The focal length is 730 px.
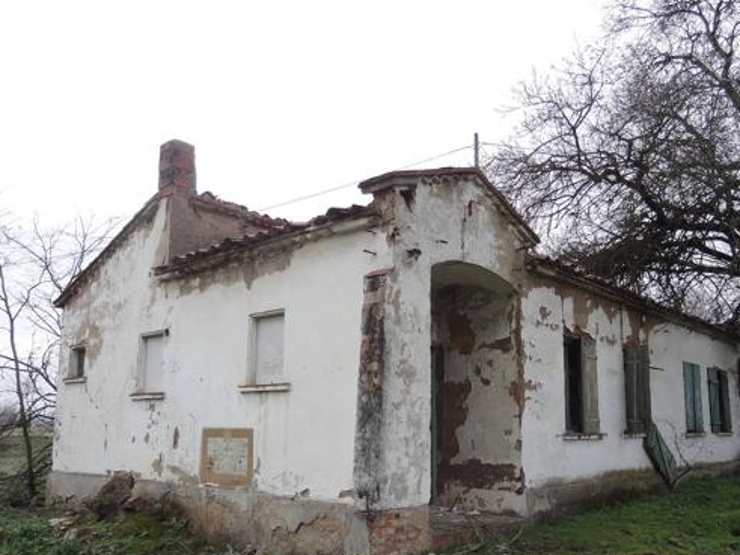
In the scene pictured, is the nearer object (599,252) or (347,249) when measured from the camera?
(347,249)

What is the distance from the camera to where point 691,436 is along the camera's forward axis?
44.7ft

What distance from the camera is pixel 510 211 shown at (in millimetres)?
9117

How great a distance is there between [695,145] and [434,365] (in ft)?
18.7

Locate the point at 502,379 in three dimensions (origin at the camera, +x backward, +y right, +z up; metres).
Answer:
(-9.24, 1.69, -1.30)

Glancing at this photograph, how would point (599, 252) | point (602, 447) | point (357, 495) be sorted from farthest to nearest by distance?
1. point (599, 252)
2. point (602, 447)
3. point (357, 495)

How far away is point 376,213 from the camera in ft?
25.2

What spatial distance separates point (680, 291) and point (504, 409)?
5985 mm

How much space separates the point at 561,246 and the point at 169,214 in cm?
765

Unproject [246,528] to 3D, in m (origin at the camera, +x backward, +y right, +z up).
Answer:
(-8.46, -1.43, -2.91)

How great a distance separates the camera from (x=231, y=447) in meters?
8.91

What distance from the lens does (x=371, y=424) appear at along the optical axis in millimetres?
7203

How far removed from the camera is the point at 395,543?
23.3 ft

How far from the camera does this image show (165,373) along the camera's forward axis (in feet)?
34.0

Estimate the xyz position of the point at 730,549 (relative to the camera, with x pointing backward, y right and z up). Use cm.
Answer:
(-801, 402, -304)

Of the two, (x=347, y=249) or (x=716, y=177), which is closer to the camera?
(x=347, y=249)

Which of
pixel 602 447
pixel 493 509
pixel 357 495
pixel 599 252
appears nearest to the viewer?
pixel 357 495

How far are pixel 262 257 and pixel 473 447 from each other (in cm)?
363

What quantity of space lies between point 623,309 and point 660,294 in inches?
80.7

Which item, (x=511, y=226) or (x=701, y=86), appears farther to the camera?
(x=701, y=86)

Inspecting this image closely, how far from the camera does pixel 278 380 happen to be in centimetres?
862

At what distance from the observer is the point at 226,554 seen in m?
8.25

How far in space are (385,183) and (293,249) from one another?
62.4 inches
